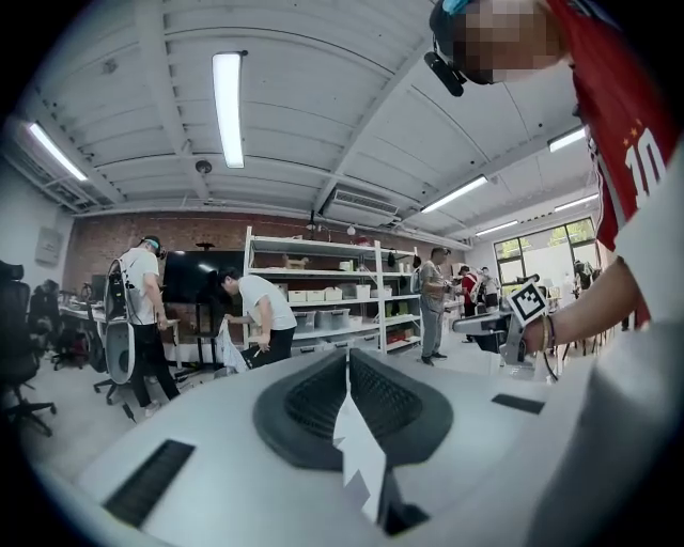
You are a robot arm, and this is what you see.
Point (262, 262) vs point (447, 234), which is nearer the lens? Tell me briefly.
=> Point (262, 262) is in front.
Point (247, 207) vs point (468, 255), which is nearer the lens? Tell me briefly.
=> Point (247, 207) is in front.
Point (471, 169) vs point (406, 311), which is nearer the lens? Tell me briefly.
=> Point (471, 169) is in front.
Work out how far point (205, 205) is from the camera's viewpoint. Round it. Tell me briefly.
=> 2.1 meters from the camera.
